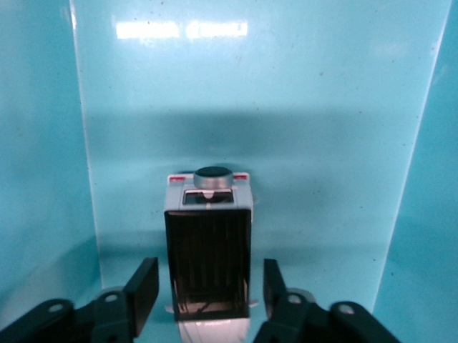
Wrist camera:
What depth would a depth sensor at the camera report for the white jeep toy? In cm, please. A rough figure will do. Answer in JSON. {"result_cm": 15}
